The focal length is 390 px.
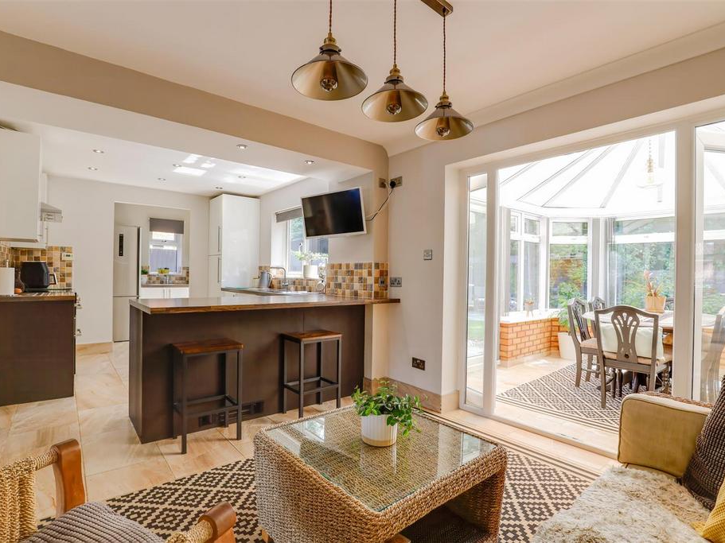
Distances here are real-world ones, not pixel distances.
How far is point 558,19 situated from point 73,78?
272cm

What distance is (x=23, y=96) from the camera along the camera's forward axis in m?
2.23

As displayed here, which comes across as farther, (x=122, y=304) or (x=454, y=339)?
(x=122, y=304)

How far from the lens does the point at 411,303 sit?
12.2 feet

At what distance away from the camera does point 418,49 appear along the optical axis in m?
2.26

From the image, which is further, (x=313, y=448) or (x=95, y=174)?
(x=95, y=174)

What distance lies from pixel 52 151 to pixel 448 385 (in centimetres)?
506

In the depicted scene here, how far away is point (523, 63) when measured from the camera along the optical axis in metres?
2.42

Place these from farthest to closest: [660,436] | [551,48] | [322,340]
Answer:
[322,340], [551,48], [660,436]

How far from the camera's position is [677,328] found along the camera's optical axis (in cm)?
237

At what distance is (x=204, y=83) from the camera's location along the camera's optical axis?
265 cm

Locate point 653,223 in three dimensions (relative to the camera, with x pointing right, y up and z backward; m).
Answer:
(3.20, 0.54, -4.38)

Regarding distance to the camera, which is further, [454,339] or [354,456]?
[454,339]

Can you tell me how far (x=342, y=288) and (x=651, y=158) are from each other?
3.11m

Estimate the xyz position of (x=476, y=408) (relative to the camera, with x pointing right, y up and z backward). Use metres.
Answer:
(1.00, -1.21, -3.46)

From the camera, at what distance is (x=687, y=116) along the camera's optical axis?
7.74ft

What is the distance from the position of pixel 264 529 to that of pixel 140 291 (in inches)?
224

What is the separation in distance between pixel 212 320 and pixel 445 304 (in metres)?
1.95

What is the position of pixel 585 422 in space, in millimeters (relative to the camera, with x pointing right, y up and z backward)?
(1796, -1220, -3196)

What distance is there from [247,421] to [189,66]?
104 inches

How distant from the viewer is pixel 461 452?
1.67 m

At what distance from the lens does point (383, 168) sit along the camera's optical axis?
3.95 metres

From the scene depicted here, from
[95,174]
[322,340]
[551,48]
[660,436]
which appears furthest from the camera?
[95,174]
